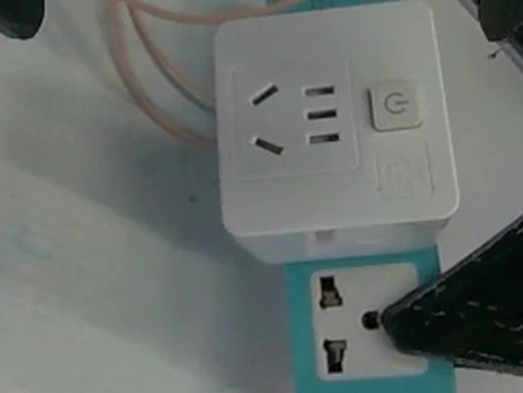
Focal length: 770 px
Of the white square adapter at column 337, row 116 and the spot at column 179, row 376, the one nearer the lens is the white square adapter at column 337, row 116.
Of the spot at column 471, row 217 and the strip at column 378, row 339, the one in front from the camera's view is the strip at column 378, row 339.
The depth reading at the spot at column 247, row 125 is 19 cm.
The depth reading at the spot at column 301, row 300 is 24 cm.
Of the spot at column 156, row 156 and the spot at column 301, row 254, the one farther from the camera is the spot at column 156, row 156.
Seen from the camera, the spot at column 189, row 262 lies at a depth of 28 cm.
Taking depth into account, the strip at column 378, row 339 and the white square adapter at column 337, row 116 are 8 cm apart.
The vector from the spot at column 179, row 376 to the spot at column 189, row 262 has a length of 4 cm.
